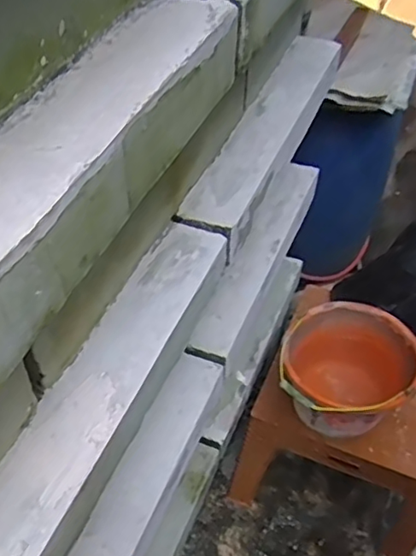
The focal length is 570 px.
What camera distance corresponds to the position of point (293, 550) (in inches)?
59.06

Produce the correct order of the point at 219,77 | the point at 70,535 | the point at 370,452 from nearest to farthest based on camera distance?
the point at 70,535
the point at 219,77
the point at 370,452

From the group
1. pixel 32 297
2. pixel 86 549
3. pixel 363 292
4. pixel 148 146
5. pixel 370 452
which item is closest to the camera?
pixel 32 297

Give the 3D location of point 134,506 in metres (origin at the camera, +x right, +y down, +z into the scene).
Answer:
(-0.101, 0.317, 0.755)

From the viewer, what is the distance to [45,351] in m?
0.559

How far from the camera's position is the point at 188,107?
51.9cm

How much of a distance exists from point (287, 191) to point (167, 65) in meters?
0.826

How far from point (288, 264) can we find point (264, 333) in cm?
20.4

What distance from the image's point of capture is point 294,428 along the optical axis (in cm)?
126.2

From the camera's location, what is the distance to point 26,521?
48.1 cm

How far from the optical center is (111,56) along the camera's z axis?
496 mm

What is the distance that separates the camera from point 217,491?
158.4cm

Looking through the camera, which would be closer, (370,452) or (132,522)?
(132,522)

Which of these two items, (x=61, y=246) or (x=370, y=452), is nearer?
(x=61, y=246)

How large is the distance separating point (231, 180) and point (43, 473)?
19.71 inches

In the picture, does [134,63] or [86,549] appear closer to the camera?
[134,63]

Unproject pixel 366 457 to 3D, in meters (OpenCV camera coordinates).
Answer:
(0.340, 0.386, 1.221)

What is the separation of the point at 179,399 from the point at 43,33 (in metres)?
0.598

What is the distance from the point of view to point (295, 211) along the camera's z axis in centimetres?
129.6

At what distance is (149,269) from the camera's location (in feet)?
2.352

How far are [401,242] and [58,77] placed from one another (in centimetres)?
101.3

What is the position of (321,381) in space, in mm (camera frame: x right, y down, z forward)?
(257, 239, 1304)

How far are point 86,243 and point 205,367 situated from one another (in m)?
0.577
